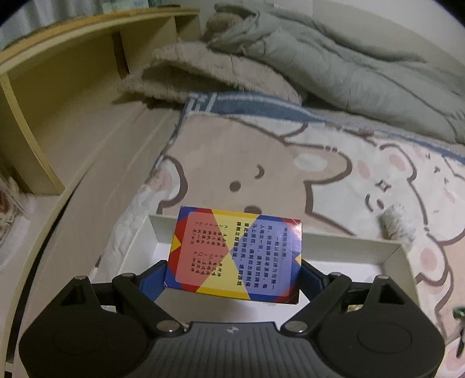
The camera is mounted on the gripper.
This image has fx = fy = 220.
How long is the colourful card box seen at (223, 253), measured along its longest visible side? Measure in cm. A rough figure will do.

My estimate is 8 cm.

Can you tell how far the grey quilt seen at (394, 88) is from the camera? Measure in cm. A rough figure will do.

About 48 cm.

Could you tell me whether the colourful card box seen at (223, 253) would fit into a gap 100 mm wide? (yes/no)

yes

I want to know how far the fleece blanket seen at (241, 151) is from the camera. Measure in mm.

384 mm, roughly.

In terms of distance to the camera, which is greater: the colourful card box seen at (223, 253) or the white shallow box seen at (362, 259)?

My answer is the white shallow box.

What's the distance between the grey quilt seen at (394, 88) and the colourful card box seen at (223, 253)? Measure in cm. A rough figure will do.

About 79 cm.

